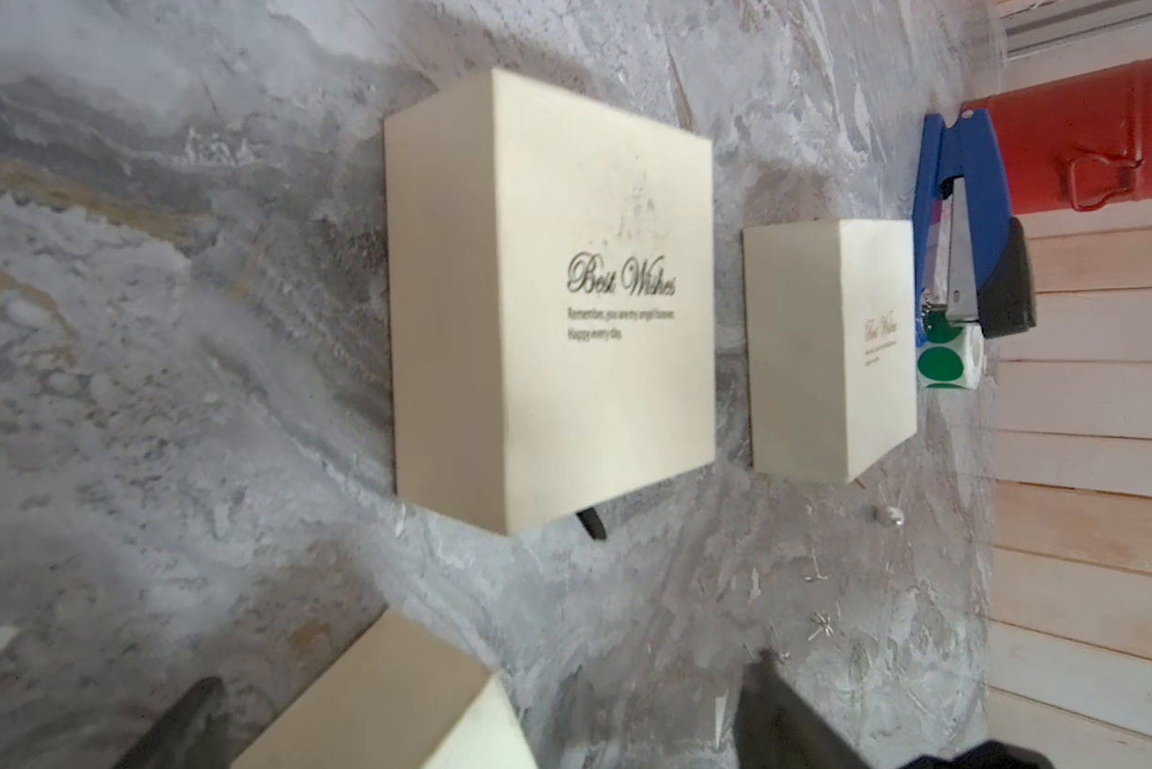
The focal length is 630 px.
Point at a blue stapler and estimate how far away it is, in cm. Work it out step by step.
Location: (962, 182)
Edge pixels: (959, 118), (976, 322)
Size in the image = √((976 - 959)² + (322 - 118)²) = 205 px
Physical size ≈ 13.3 cm
Distance from the camera = focal length · physical size / size in the image = 630 · 13.3 / 205 = 40.9 cm
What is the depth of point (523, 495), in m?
0.114
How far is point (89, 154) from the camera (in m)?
0.100
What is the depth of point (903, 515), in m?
0.392
